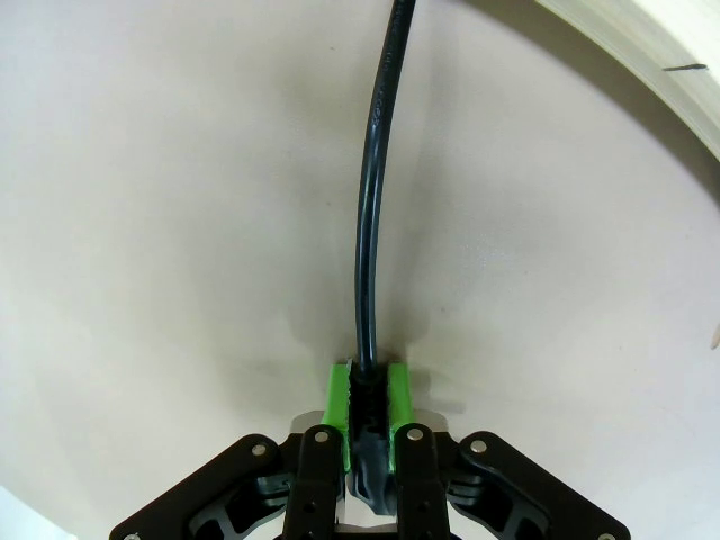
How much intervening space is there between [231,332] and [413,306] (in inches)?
2.76

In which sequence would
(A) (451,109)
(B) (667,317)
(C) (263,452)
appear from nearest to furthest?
(C) (263,452) < (A) (451,109) < (B) (667,317)

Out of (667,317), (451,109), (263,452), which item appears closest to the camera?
(263,452)

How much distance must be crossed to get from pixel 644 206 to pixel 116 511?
0.33 meters

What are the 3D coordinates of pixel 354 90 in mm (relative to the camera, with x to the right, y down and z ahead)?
(-2, -60, 121)

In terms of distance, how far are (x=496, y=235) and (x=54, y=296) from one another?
0.621ft

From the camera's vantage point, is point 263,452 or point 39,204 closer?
point 263,452

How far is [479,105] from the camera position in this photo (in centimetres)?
12.2

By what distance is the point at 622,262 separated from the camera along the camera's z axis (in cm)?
13.8

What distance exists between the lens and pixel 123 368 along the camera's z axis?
159mm

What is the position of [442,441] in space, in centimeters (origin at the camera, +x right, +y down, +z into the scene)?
(2.2, 4.5, 10.4)

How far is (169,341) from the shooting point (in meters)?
0.15

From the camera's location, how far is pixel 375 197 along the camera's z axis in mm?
123

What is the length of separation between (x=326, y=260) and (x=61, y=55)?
141 mm

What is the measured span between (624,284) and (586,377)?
4.4 cm

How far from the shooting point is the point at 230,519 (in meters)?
0.09

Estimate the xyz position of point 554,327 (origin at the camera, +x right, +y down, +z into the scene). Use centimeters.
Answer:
(7.6, 2.0, 14.8)

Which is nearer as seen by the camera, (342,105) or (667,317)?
(342,105)

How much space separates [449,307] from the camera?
5.74 inches

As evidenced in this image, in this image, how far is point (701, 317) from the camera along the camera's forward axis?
145 millimetres

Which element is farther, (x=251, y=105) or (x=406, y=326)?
(x=406, y=326)

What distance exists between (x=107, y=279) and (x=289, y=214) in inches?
3.30

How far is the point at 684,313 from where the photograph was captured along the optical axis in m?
0.14
